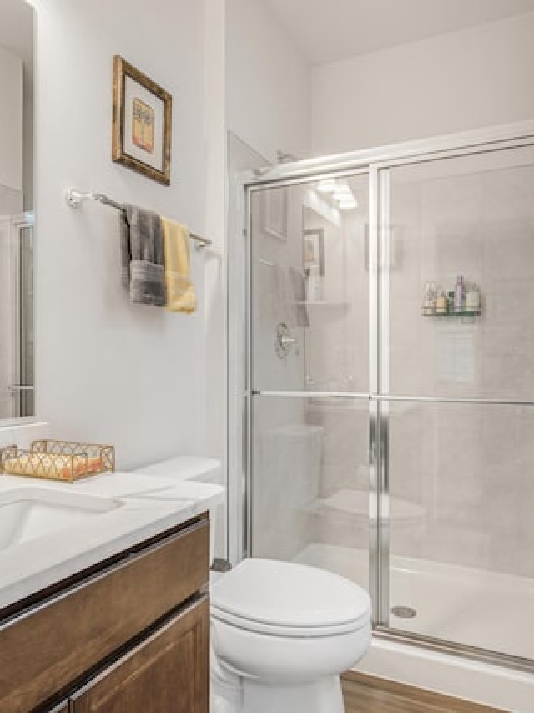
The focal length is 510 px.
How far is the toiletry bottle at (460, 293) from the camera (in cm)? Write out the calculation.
Endpoints: (460, 274), (458, 312)
True size ≈ 15.7 cm
Size in pixels = √((460 - 458)² + (312 - 274)²) = 38 px
Depth = focal length × true size / size in pixels = 510 × 15.7 / 38 = 210.7 cm
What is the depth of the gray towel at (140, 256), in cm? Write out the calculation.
Endpoints: (141, 207), (145, 304)
True size ≈ 29.6 cm
Size in pixels = √((145 - 141)² + (304 - 207)²) = 97 px
Depth = focal length × true size / size in pixels = 510 × 29.6 / 97 = 155.6 cm
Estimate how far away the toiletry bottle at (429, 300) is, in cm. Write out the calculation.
Endpoints: (431, 281), (427, 315)
True size ≈ 14.3 cm
Size in pixels = √((431 - 427)² + (315 - 281)²) = 34 px
Depth = focal length × true size / size in pixels = 510 × 14.3 / 34 = 214.5 cm
